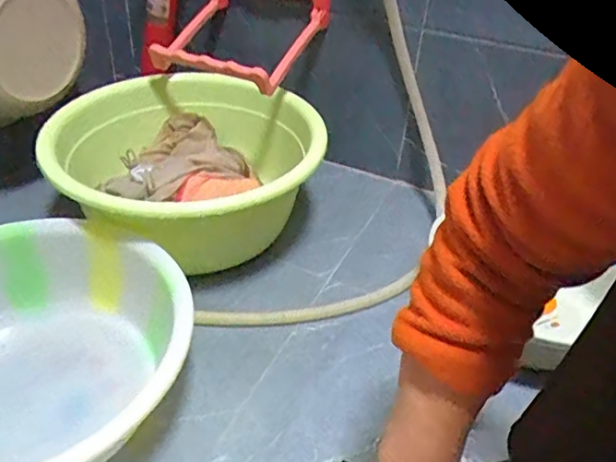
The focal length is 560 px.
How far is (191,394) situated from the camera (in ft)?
2.081

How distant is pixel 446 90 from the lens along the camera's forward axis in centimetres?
91.3

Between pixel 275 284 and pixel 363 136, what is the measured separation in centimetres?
35.6

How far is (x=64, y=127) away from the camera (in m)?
0.797

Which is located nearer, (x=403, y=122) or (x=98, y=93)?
(x=98, y=93)

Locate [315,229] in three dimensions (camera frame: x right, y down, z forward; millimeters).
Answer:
(13, -3, 894)

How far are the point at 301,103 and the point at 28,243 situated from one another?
0.454 meters

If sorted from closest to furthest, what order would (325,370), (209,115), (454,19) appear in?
(325,370) → (454,19) → (209,115)

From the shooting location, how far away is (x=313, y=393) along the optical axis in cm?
66.0

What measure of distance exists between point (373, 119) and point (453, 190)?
630 millimetres

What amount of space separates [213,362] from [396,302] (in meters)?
0.259

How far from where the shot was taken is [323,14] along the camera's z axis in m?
0.925

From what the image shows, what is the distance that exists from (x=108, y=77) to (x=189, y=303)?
29.81 inches

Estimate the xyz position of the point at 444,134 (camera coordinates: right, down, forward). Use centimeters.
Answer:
(22.9, -16.3, 93.6)

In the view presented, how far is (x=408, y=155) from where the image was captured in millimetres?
1010

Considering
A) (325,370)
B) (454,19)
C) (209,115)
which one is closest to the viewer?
(325,370)

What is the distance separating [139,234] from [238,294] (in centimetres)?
15.6

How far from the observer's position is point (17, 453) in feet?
1.952

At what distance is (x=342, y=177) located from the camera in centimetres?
100.0

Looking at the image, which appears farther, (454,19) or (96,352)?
(454,19)

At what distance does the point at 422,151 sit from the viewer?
1011mm

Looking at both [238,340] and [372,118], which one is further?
[372,118]

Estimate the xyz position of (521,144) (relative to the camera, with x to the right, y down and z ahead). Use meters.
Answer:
(0.123, -0.050, 0.322)
